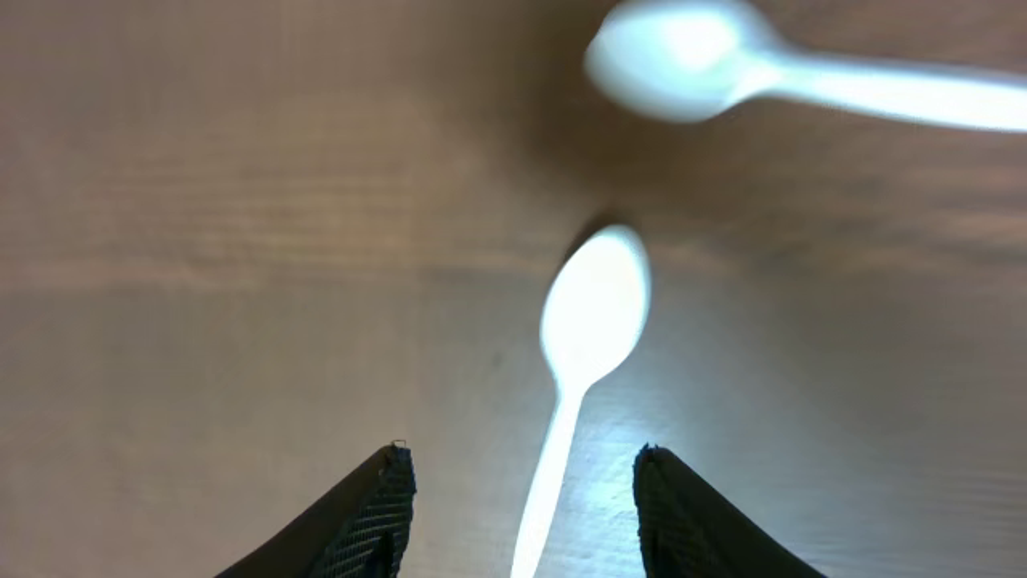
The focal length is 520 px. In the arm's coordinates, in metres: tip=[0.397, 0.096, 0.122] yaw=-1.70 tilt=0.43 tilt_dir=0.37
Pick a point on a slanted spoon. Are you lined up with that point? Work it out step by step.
Slanted spoon: at (586, 345)
Where the gripper would land: (580, 345)
Gap right in the picture ≈ 0.002 m
Gap up in the picture ≈ 0.000 m
Picture right, in the arm's axes = (cos(yaw), sin(yaw)) = (cos(-1.70), sin(-1.70)) = (-0.129, -0.992)
Picture up, in the arm's axes = (-sin(yaw), cos(yaw)) = (0.992, -0.129)
Move = gap right × picture right + gap up × picture up = 0.002 × (-0.129, -0.992) + 0.000 × (0.992, -0.129) = (0.000, -0.002) m
Goal = tip + move = (0.397, 0.096) + (0.000, -0.002) = (0.397, 0.094) m
Distance to move = √(0.000² + (-0.002)²) = 0.002 m
Lined up (within 0.02 m)? 0.002 < 0.02, so yes
